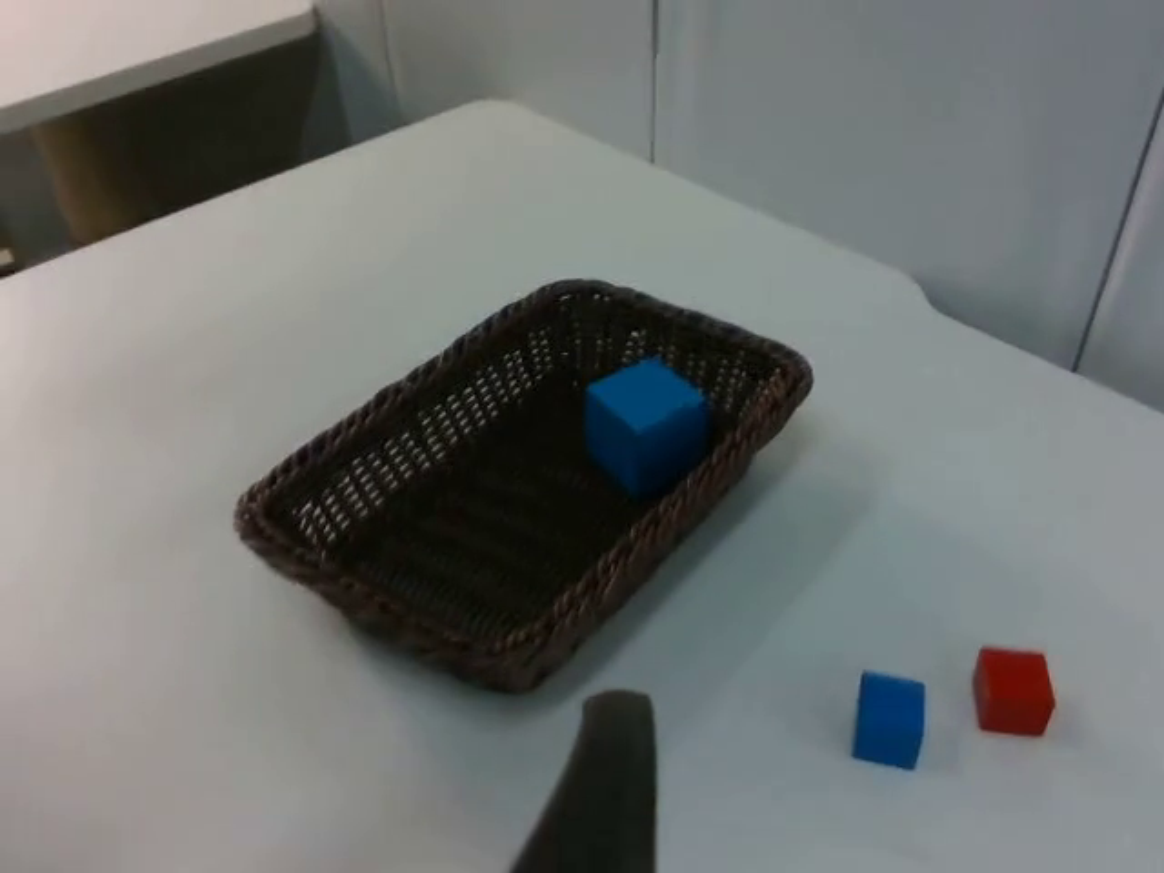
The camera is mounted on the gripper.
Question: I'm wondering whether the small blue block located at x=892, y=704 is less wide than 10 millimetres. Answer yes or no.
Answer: no

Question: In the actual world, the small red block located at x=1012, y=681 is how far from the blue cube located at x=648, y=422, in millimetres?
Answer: 218 millimetres

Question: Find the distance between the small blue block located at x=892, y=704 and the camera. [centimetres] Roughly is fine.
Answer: 50 centimetres

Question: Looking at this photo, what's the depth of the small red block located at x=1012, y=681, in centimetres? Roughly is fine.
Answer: 51 centimetres

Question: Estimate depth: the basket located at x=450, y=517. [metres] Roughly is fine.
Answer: 0.62 metres

